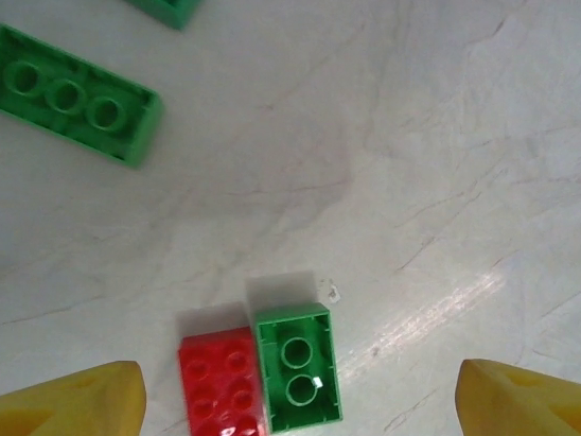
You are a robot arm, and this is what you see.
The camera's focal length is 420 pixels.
**how far the oblong green brick near 67,94 from the spot at pixel 409,292
(Unit: inches)**
7 in

**Could you work out the distance between the red brick near 225,405 and the spot at pixel 236,156 in inches?**
4 in

**Camera-wise, the spot at pixel 324,118 or the small green brick near 298,366, which is closer?**
the small green brick near 298,366

**How far back from the lens is the oblong green brick near 67,94 in inches?**
6 in

**Is the camera closer to the spot at pixel 257,387 than to the spot at pixel 436,428?**
yes

